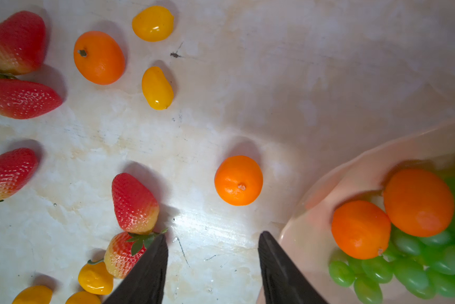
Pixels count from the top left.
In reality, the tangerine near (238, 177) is 4.4 cm wide.
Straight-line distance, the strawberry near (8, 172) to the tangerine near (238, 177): 23.0 cm.
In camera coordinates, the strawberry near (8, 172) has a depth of 17.8 cm.
